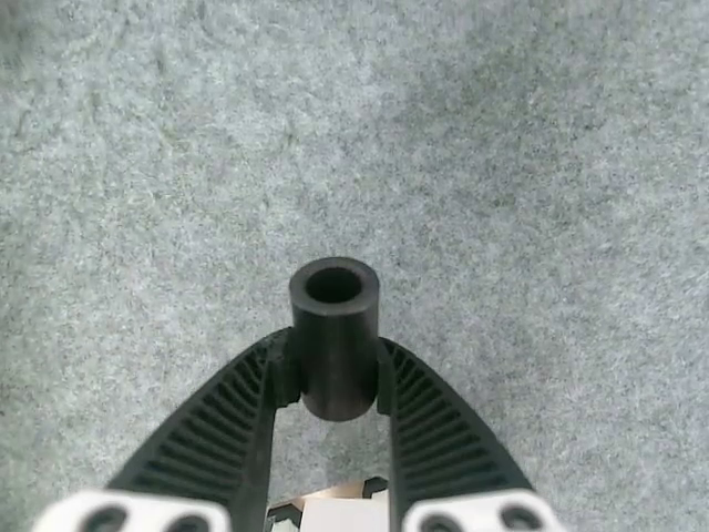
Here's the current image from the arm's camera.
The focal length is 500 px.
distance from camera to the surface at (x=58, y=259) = 25.2 cm
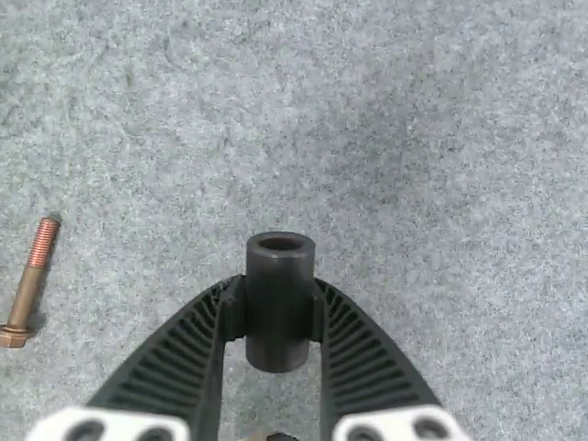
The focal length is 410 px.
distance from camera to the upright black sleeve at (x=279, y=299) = 12.1 cm
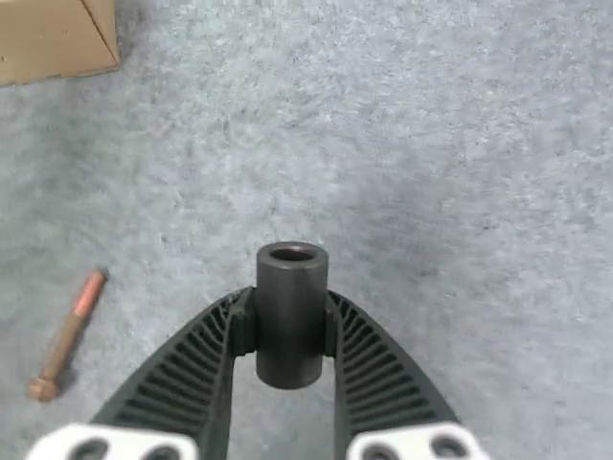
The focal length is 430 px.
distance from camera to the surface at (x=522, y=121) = 32.6 cm
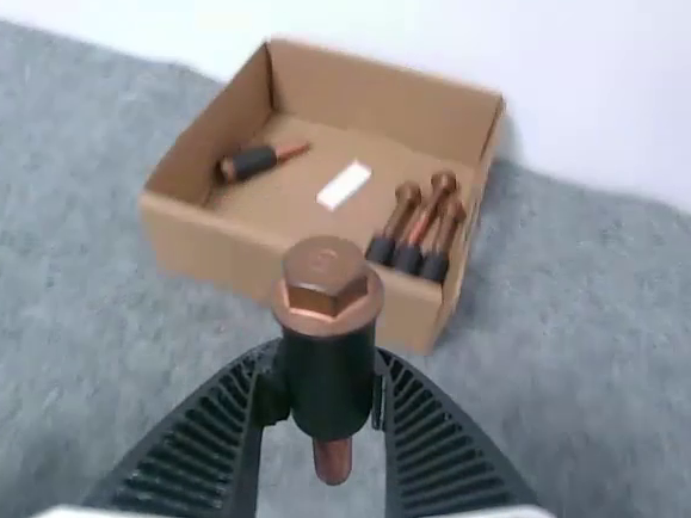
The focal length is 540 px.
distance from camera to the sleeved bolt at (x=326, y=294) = 9.5 cm
